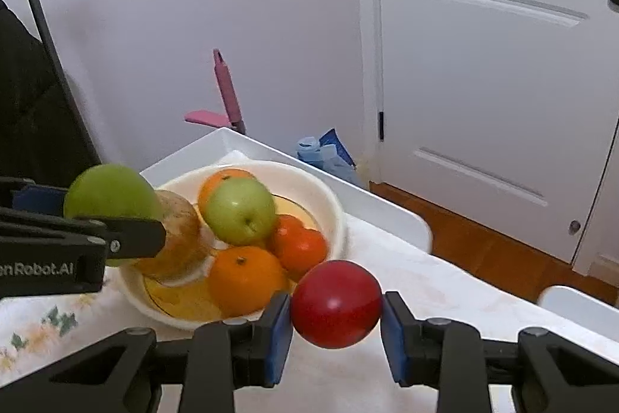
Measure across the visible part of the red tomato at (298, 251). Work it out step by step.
Physical size ≈ 3.7 cm
Endpoints: (282, 264), (322, 235)
Size in the image = √((322 - 282)² + (264 - 235)²) = 49 px
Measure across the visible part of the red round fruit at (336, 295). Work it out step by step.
Physical size ≈ 2.8 cm
Endpoints: (336, 260), (336, 348)
Size in the image = 348 - 260 = 88 px
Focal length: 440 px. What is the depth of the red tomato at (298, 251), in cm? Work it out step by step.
Depth = focal length · physical size / size in the image = 440 · 3.7 / 49 = 33.2 cm
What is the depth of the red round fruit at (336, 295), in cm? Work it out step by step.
Depth = focal length · physical size / size in the image = 440 · 2.8 / 88 = 14.0 cm
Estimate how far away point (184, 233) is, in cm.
33.8
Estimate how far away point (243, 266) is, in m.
0.31
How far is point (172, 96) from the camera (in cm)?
94.7
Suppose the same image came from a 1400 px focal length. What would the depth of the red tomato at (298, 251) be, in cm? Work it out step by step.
Depth = focal length · physical size / size in the image = 1400 · 3.7 / 49 = 105.7 cm
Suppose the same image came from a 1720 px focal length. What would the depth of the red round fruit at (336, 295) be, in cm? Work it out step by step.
Depth = focal length · physical size / size in the image = 1720 · 2.8 / 88 = 54.7 cm
